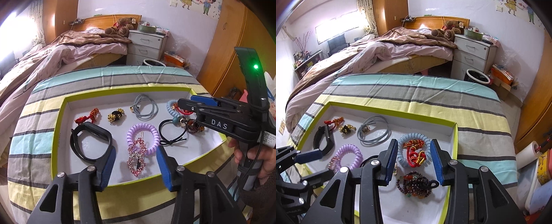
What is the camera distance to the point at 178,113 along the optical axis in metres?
0.20

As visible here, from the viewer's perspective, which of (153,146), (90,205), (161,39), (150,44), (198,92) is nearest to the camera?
(90,205)

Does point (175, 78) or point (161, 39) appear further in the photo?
point (161, 39)

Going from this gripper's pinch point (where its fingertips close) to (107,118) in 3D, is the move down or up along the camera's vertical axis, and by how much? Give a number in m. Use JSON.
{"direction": "up", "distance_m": 0.040}

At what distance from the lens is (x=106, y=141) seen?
15.2 centimetres

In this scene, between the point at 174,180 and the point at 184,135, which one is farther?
the point at 184,135

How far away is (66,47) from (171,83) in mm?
722

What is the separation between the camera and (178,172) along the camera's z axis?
72mm

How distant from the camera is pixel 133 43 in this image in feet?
3.18

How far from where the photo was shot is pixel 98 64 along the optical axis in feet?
2.60

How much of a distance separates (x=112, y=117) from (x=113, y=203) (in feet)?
0.42

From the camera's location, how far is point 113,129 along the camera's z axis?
166mm

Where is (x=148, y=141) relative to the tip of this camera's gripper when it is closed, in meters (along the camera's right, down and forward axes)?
(0.019, -0.002, 0.031)

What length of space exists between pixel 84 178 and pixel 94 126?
90 millimetres

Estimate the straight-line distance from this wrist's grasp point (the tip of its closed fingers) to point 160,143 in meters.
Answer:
0.04

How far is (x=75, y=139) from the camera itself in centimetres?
13.1

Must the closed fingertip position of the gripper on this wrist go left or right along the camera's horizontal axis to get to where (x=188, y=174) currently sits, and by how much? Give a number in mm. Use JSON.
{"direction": "right", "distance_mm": 40}

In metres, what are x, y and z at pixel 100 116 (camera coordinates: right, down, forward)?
(-0.065, -0.008, 0.179)

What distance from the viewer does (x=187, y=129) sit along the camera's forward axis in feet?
0.60

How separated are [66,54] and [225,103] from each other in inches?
32.22

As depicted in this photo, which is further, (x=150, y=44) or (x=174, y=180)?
(x=150, y=44)

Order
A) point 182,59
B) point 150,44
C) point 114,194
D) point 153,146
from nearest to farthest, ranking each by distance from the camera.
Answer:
point 114,194 → point 153,146 → point 150,44 → point 182,59

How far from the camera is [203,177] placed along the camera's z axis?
64 mm

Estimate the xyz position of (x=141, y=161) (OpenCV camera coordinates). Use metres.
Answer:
(0.006, 0.055, 0.135)

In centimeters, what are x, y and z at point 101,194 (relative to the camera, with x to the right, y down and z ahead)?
(-4.5, 9.4, 10.6)

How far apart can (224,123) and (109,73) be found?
0.29m

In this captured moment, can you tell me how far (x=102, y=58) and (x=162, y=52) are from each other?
76.6cm
